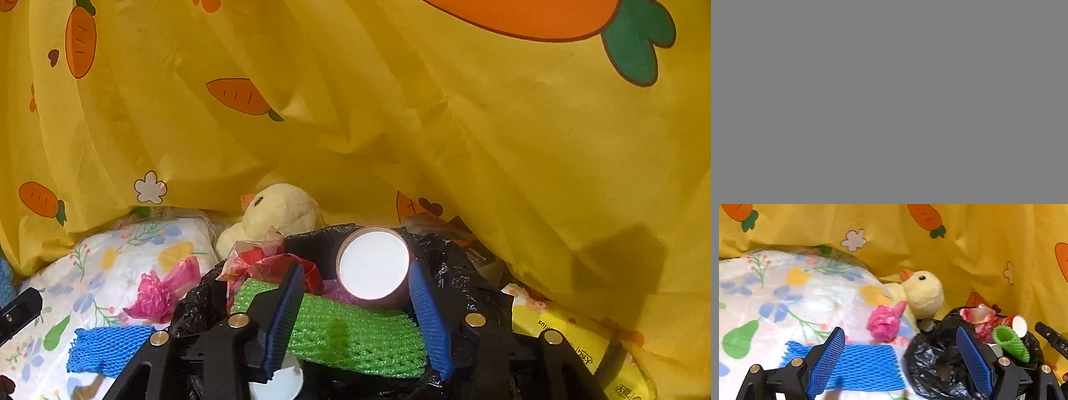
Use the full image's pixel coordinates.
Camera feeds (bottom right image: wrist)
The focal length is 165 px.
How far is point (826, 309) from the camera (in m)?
0.28
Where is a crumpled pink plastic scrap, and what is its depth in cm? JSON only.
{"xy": [885, 323], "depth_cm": 26.4}
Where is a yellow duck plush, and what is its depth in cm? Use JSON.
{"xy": [921, 291], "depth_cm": 44.1}
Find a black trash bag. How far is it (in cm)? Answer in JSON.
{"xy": [937, 365], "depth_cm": 23.6}
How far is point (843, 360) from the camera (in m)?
0.20
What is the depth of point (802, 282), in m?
0.31
